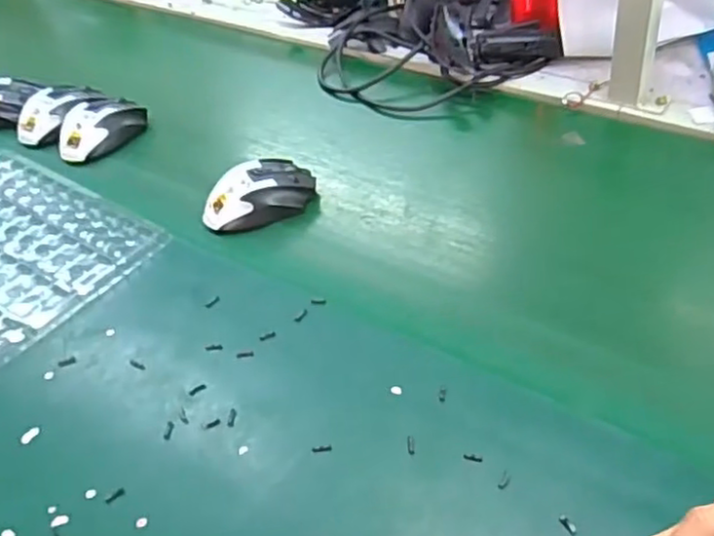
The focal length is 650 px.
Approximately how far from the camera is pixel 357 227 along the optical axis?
0.663 metres

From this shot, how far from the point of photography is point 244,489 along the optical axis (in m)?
0.460

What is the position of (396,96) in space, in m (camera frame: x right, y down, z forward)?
(0.056, -0.211, 0.843)

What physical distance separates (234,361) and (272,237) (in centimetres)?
16.0

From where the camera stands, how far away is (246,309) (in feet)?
1.940

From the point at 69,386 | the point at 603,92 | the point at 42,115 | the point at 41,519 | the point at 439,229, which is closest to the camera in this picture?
the point at 41,519

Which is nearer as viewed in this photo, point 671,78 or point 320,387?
point 320,387

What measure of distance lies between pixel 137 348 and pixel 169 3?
2.573 ft

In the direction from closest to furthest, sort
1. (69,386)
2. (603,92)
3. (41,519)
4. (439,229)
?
(41,519) → (69,386) → (439,229) → (603,92)

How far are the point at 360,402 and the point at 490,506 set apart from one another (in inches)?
5.17

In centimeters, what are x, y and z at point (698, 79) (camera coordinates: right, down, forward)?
(41.1, -22.5, 75.4)

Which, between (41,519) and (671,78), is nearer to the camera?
(41,519)

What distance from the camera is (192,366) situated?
554 mm

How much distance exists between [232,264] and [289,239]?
60 millimetres

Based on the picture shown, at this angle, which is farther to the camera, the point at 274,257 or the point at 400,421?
the point at 274,257

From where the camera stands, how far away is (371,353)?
1.734 feet

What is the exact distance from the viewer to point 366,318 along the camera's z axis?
561mm

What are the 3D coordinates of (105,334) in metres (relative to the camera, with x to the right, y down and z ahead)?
(-0.214, 0.062, 0.601)

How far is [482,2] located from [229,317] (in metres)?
0.635

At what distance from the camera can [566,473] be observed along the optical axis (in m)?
0.414

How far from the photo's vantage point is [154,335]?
0.591m

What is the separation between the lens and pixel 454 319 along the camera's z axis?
0.553 meters
